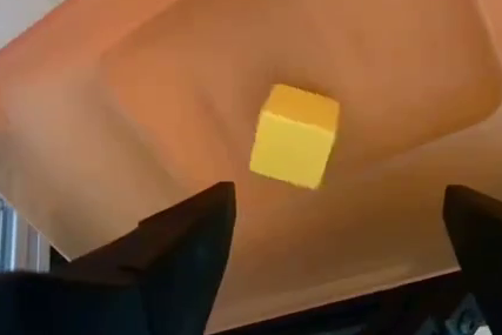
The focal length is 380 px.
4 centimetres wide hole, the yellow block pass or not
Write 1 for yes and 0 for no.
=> 1
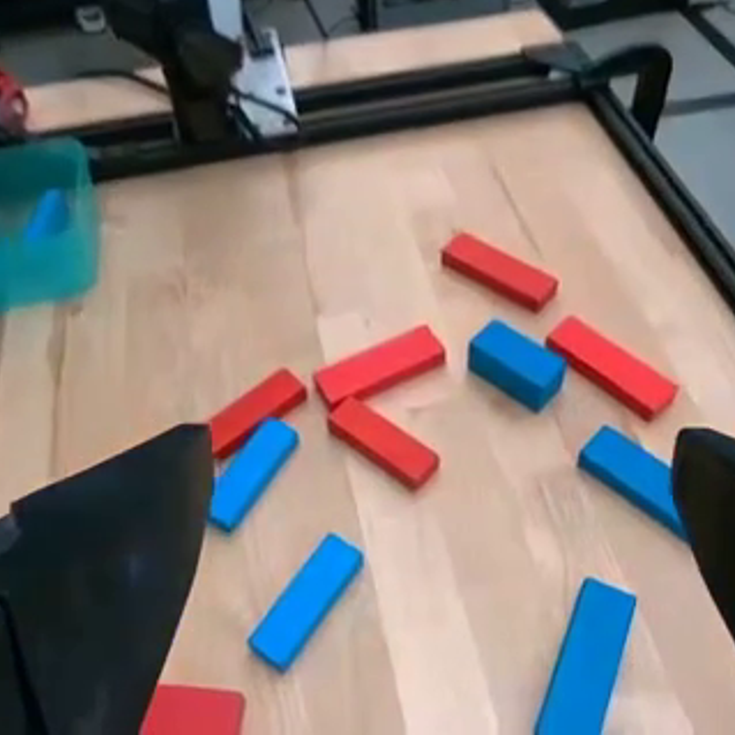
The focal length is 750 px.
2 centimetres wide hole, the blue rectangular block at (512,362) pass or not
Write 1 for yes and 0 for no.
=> 0
